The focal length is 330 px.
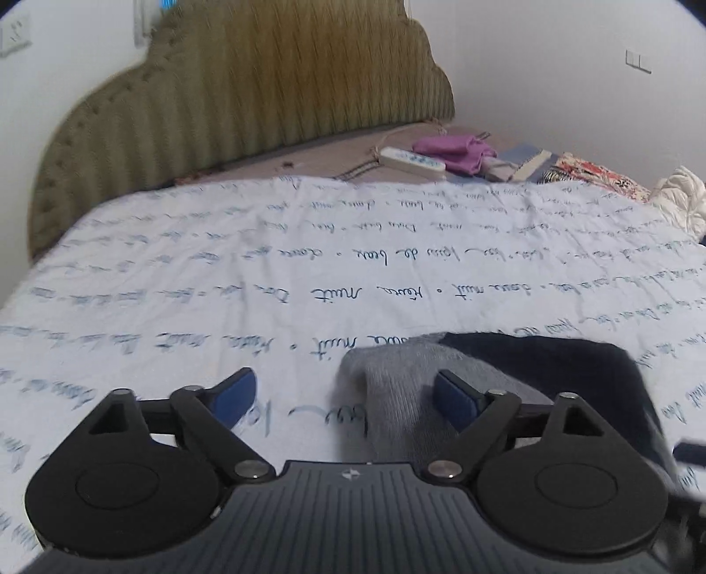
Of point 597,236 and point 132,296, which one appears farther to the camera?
point 597,236

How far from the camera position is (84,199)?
54.1 centimetres

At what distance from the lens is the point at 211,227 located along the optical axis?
1.354ft

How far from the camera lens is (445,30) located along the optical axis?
1408 millimetres

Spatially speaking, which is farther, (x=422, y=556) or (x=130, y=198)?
(x=130, y=198)

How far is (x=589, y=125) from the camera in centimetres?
131.2

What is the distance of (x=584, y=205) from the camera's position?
20.69 inches

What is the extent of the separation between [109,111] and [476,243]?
0.786 meters

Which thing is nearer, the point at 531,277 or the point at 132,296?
the point at 132,296

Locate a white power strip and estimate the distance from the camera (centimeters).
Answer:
(413,161), 76.1 centimeters

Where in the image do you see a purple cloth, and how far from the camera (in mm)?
[455,150], 808 mm

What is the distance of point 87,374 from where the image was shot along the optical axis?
20.9 centimetres

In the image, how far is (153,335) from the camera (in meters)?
0.254

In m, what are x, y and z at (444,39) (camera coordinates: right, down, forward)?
(0.571, -1.516, 1.439)

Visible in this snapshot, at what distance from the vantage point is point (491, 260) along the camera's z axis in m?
0.355

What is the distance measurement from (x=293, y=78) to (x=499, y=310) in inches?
37.23

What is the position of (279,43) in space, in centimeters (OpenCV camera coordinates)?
(-20.2, -74.6, 74.6)

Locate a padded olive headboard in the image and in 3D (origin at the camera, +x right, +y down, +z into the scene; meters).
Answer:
[247,97], at (-0.281, -0.554, 0.770)

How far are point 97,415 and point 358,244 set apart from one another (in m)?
0.330

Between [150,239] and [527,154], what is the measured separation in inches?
53.35
